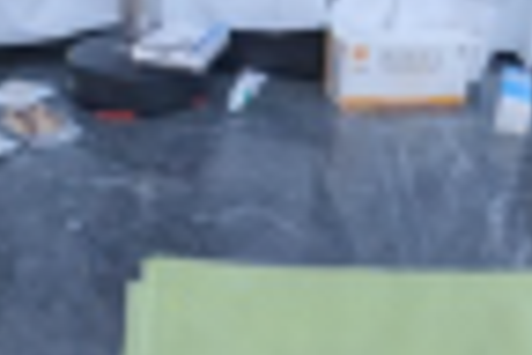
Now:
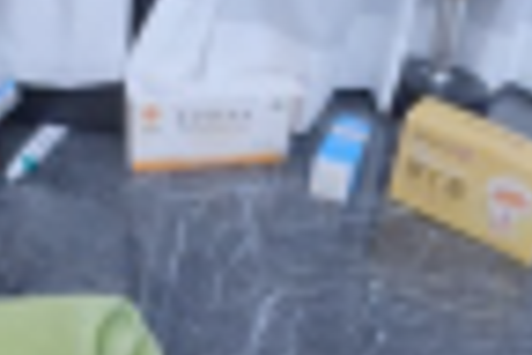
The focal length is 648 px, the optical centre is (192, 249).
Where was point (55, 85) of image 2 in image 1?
[263, 29]
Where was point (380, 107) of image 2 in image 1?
[529, 67]
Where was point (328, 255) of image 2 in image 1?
[527, 173]
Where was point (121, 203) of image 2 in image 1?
[340, 131]
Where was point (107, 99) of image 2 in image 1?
[310, 45]
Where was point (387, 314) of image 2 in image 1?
out of view
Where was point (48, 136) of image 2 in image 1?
[251, 80]
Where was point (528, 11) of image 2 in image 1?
out of view
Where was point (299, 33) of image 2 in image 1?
out of view
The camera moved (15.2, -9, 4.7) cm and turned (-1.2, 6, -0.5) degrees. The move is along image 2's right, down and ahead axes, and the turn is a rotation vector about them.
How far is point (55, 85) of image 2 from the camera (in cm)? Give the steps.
Match in image 1: (263, 29)
Lens distortion: too large to triangulate
Depth ≈ 66.8 cm
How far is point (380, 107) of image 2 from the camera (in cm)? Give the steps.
Match in image 1: (529, 67)
Lens distortion: too large to triangulate
Depth ≈ 82.0 cm
